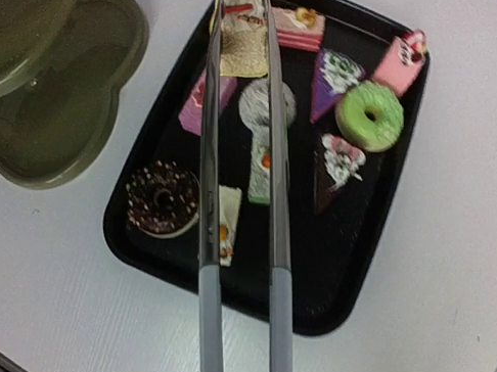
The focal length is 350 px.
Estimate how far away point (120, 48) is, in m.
0.330
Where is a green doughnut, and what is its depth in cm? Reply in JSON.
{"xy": [370, 114], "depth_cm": 32.2}
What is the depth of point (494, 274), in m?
0.327
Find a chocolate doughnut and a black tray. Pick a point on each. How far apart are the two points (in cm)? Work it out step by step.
Chocolate doughnut: pixel (163, 197), depth: about 30.5 cm
Black tray: pixel (341, 265), depth: about 32.5 cm
Difference in the image plane: about 17.5 cm
Depth difference = 32.5 - 30.5 = 2.0 cm
Straight-line distance = sqrt(difference in the image plane^2 + depth difference^2) = sqrt(17.5^2 + 2.0^2) = 17.6 cm
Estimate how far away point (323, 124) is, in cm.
33.5
